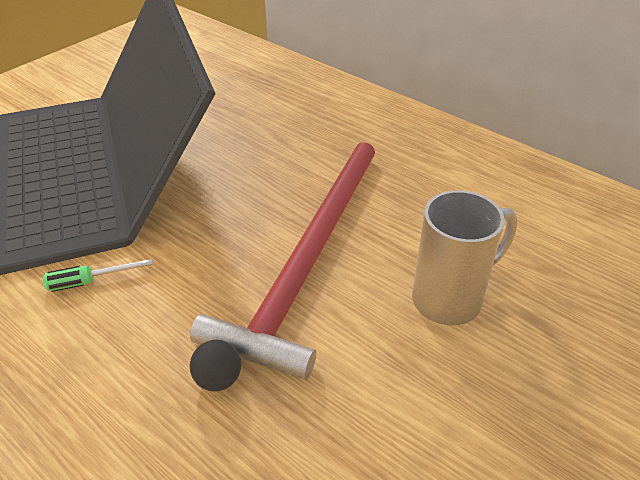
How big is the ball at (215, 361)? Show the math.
Actual span ≈ 4.1 cm
Opposite edges: (215, 340), (215, 391)
Apparent span = 391 − 340 = 51 px
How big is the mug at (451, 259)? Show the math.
Actual span ≈ 12.4 cm
Opposite edges: (425, 316), (482, 195)
Apparent span = √((482 − 425)² + (316 − 195)²) = 134 px
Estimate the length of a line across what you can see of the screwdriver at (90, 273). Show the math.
Actual span ≈ 10.3 cm
Opposite edges: (43, 283), (152, 261)
Apparent span = √((152 − 43)² + (283 − 261)²) = 111 px
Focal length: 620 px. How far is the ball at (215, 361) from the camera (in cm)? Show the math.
Depth = focal length × actual span / apparent span = 620 × 4.1 / 51 = 49.8 cm
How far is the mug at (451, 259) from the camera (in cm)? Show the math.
Depth = focal length × actual span / apparent span = 620 × 12.4 / 134 = 57.4 cm
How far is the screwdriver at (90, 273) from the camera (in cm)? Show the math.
Depth = focal length × actual span / apparent span = 620 × 10.3 / 111 = 57.5 cm
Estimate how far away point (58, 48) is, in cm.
247.4
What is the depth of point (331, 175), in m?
0.748
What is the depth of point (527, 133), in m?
1.061
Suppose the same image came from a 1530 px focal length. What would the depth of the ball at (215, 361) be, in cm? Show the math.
Depth = focal length × actual span / apparent span = 1530 × 4.1 / 51 = 123.0 cm
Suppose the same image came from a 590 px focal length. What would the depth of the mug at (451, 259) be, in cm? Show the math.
Depth = focal length × actual span / apparent span = 590 × 12.4 / 134 = 54.6 cm
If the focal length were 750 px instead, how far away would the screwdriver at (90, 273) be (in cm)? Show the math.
Depth = focal length × actual span / apparent span = 750 × 10.3 / 111 = 69.6 cm
